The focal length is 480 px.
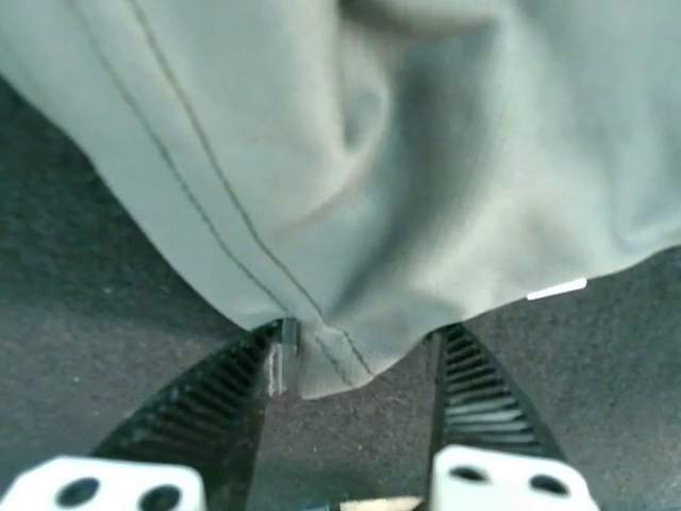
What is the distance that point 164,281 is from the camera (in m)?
0.132

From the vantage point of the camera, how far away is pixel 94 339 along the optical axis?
137 millimetres

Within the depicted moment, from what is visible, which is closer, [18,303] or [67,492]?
[67,492]

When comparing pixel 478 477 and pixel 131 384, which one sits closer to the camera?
pixel 478 477

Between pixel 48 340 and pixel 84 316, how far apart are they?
0.013m

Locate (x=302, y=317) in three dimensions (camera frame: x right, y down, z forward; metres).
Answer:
(-0.013, 0.022, 0.164)

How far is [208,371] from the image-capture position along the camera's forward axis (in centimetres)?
12.5

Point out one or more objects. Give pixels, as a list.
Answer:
- stitched hem (320, 363)

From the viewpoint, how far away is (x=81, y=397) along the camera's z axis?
0.146 m

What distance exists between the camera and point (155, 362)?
142mm

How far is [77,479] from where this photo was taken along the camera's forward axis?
0.291 feet

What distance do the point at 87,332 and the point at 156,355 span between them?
20mm

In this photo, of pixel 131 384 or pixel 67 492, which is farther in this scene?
pixel 131 384

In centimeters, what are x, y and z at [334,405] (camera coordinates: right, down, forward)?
(-0.2, 4.8, 15.3)

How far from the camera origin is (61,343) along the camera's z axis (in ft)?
0.448

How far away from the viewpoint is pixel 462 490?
9.1 centimetres

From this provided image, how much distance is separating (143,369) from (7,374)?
0.126 ft

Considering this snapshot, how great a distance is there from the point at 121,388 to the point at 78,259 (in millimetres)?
43
